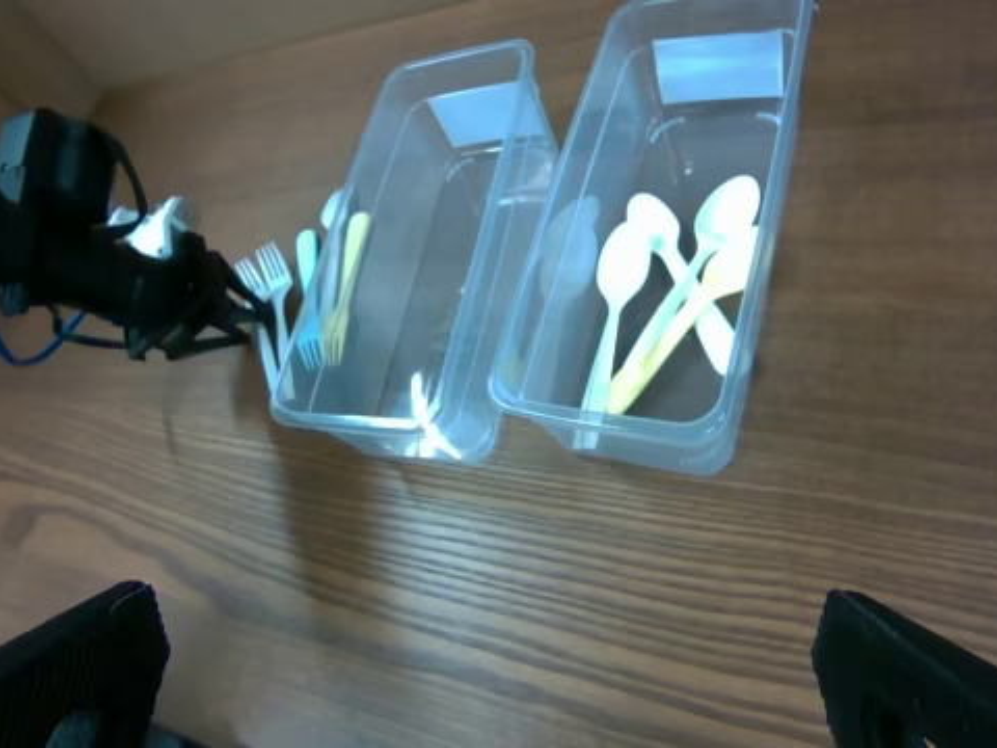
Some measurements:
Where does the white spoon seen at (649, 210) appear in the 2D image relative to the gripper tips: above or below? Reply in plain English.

The white spoon seen at (649, 210) appears above the gripper tips in the 2D image.

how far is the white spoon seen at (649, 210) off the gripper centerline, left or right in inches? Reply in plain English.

4.5 inches to the right or so.

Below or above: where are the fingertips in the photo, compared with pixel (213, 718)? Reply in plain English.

In the photo, the fingertips are above pixel (213, 718).

